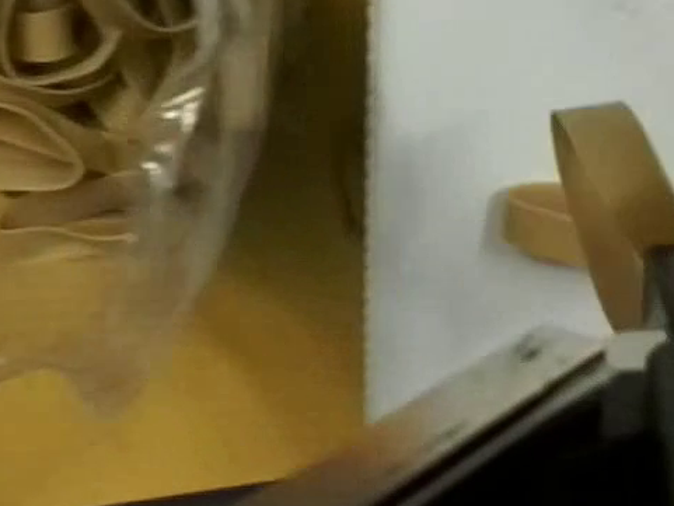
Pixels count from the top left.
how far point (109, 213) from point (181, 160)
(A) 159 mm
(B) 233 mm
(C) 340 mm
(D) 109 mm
D
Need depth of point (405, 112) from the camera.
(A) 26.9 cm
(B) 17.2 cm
A
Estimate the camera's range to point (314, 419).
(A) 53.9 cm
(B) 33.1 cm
A
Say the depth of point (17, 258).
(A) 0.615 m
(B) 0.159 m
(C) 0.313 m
C
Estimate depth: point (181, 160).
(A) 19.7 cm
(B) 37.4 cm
A
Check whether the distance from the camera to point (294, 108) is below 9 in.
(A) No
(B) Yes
A
